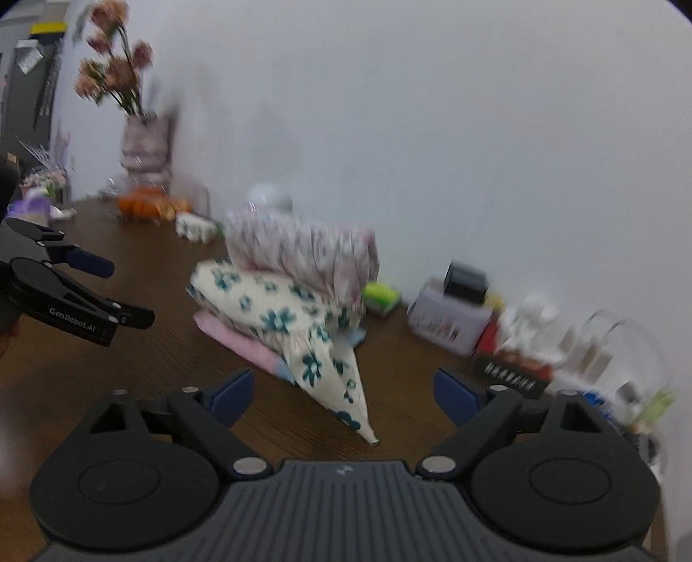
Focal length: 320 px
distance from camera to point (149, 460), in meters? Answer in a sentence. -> From the viewpoint of this photo, point (149, 460) is 0.051 m away.
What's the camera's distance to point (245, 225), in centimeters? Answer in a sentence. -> The distance between the lens and point (245, 225) is 33.1 cm.
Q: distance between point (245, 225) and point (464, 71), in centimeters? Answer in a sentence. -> The distance of point (245, 225) from point (464, 71) is about 36.6 cm.
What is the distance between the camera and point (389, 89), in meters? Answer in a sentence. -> The camera is separated from point (389, 89) by 0.416 m.
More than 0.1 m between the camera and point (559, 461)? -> No
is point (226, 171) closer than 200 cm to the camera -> Yes
